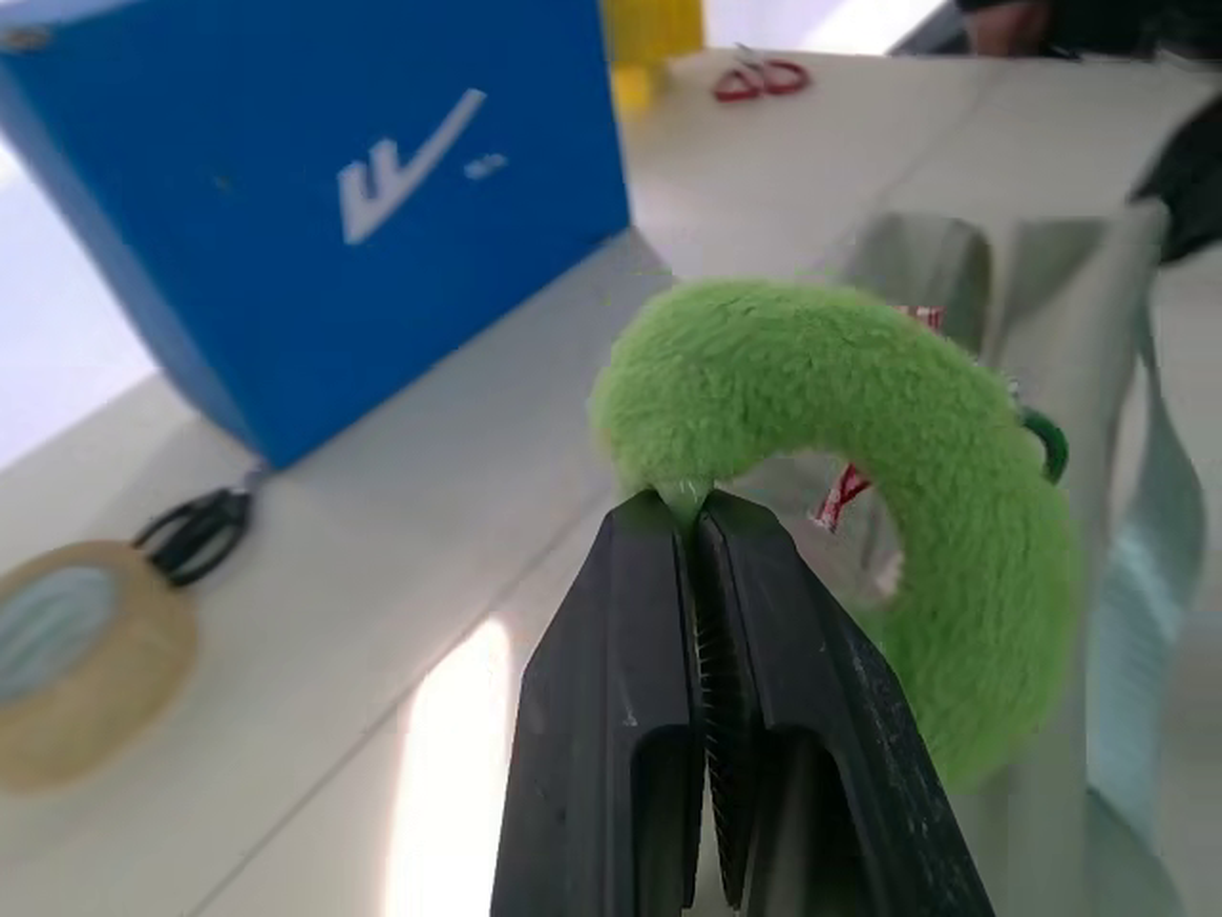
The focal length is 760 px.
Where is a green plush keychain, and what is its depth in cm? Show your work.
Position in the image: (898, 459)
Edges: (662, 293), (1064, 666)
Size in pixels = √((1064 - 662)² + (666 - 293)²) = 548 px
Actual size ≈ 6.6 cm
Depth = focal length · actual size / size in pixels = 760 · 6.6 / 548 = 9.2 cm
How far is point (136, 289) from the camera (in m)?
0.397
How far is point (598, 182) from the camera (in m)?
0.539
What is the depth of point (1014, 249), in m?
0.199
